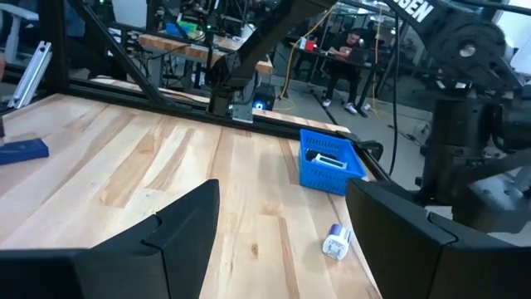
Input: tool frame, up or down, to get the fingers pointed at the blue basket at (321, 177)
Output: down
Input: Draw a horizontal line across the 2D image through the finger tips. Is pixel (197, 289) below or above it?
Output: Below.
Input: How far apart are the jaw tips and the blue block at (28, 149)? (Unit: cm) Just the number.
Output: 43.9
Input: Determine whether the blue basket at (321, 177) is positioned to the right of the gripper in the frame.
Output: Yes.
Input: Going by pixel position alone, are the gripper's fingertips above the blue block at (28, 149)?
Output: No.
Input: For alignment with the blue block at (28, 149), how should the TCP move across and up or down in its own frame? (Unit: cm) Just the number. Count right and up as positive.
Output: -34.6, -8.1
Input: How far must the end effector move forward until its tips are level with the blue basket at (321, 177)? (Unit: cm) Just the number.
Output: 33.9
